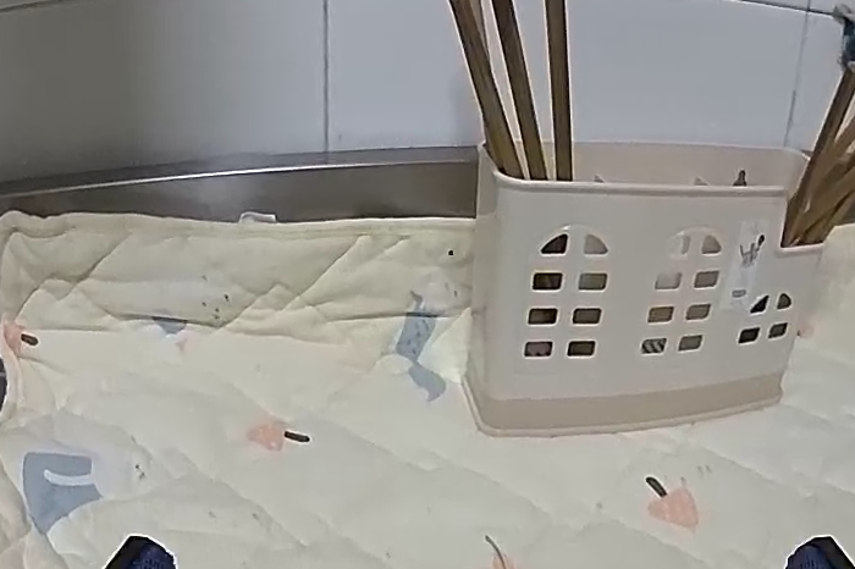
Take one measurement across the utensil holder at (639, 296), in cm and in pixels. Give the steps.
Actual size ~ 15.5 cm
Edges: (644, 144), (644, 426)
Apparent size = 426 - 144 = 282 px
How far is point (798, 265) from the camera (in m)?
0.387
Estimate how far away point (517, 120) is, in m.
0.313
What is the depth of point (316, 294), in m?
0.432
